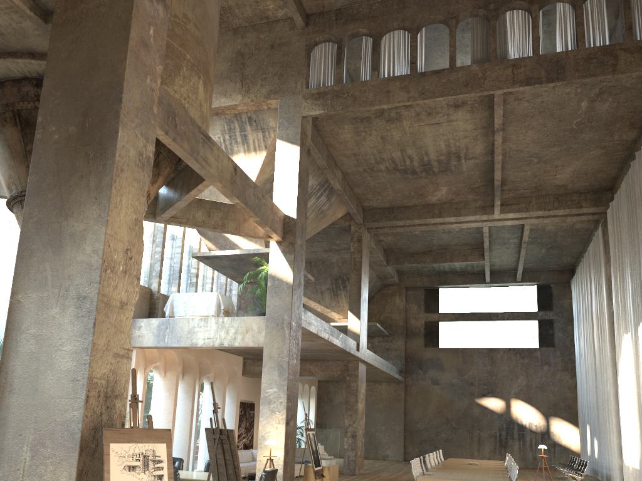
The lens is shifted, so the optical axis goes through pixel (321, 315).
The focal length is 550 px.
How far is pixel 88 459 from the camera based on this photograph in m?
5.14

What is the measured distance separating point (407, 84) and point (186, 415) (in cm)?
1076

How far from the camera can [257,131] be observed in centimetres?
1417

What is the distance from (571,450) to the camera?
2501 centimetres

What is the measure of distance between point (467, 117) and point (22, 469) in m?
12.6

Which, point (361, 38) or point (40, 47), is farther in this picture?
point (361, 38)

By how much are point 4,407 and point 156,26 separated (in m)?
4.49

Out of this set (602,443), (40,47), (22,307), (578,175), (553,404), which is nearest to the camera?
(22,307)

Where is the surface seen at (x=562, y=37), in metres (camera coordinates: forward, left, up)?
(11.91, -5.21, 5.99)

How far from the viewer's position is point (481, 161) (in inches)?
635

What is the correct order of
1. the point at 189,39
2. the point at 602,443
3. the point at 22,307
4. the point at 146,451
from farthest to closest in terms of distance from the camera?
the point at 602,443 > the point at 189,39 > the point at 22,307 > the point at 146,451

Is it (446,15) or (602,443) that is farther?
(602,443)

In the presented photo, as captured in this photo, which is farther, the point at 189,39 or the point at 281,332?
the point at 281,332

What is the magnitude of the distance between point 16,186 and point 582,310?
2099 centimetres

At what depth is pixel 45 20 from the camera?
6.73 meters

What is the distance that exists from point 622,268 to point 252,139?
11.0m

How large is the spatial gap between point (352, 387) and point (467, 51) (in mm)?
11635

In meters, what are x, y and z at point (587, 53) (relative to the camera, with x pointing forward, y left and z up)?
(11.34, -5.49, 5.39)

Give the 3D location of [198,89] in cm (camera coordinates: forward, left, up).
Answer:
(914, 203, 374)

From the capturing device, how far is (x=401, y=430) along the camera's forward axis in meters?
27.1

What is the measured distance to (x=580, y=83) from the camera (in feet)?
40.5

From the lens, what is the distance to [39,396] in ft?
17.3

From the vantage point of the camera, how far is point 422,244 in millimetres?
23634
